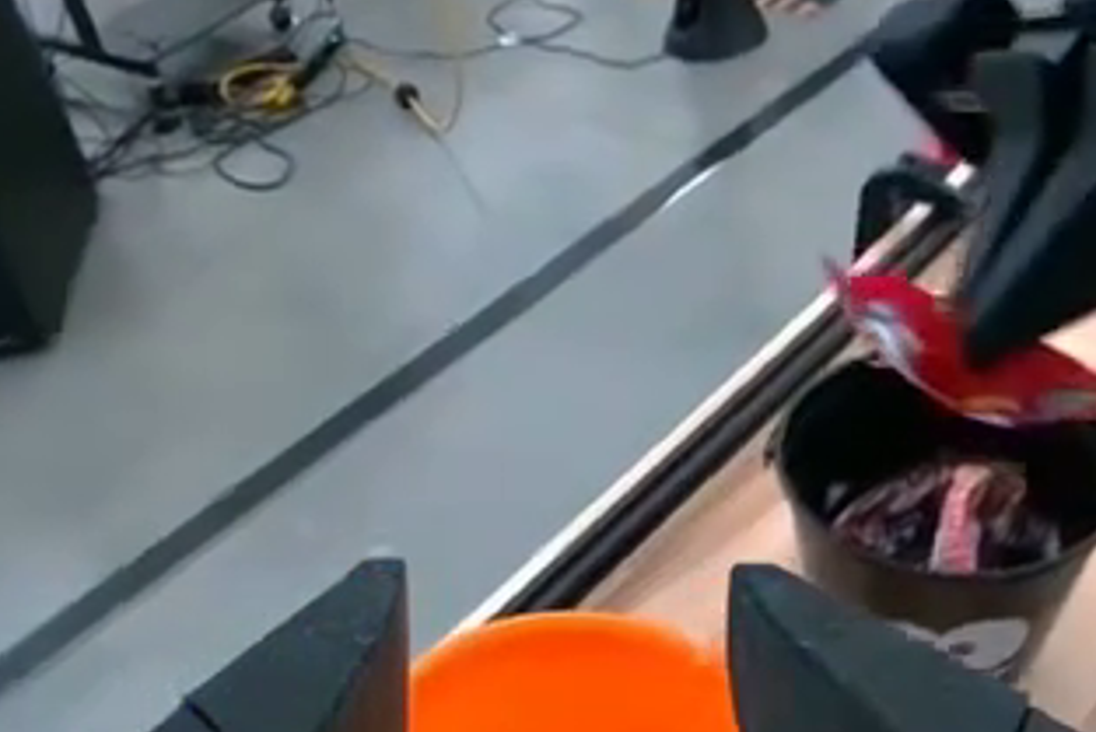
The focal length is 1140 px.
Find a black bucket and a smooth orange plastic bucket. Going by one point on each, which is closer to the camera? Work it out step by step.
Black bucket: pixel (866, 425), depth ≈ 56.5 cm
Smooth orange plastic bucket: pixel (565, 695), depth ≈ 45.1 cm
Comparison: 45.1 < 56.5
Closer: smooth orange plastic bucket
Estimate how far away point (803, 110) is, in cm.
261.3
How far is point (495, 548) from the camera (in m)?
1.770
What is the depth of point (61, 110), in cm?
265.0
